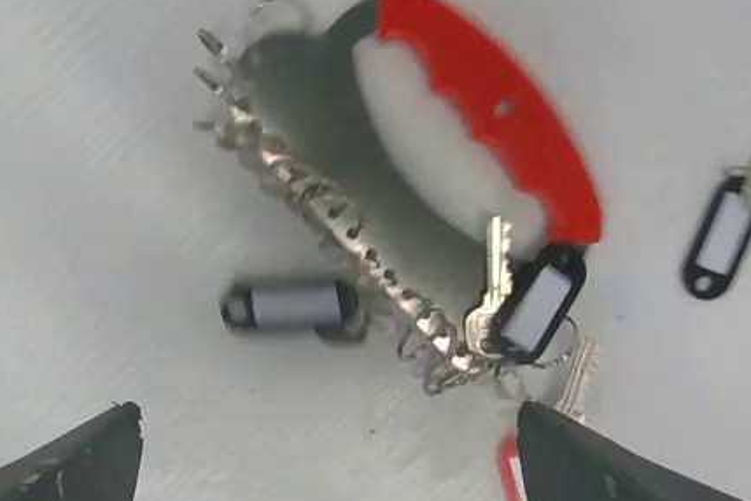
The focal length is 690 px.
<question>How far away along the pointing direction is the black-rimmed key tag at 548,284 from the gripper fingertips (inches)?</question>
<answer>About 3.8in, forward only.</answer>
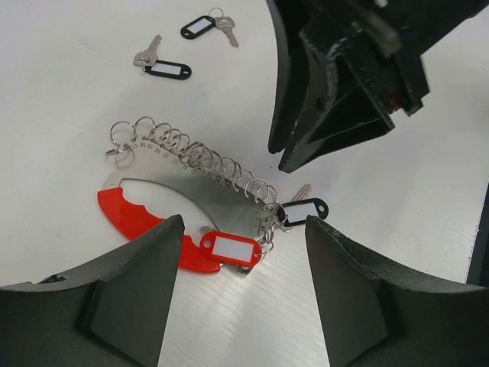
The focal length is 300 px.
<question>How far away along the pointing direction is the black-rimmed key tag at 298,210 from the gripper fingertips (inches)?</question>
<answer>About 2.8in, forward only.</answer>
